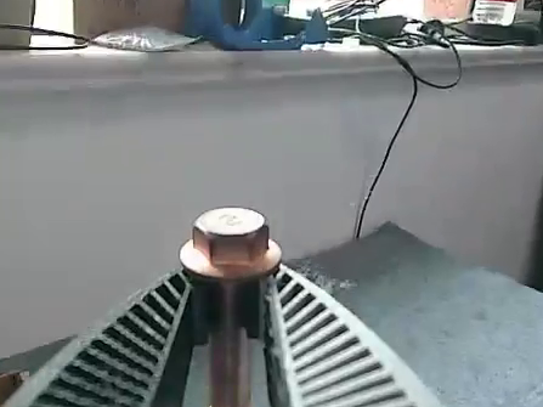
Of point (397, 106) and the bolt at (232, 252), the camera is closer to the bolt at (232, 252).
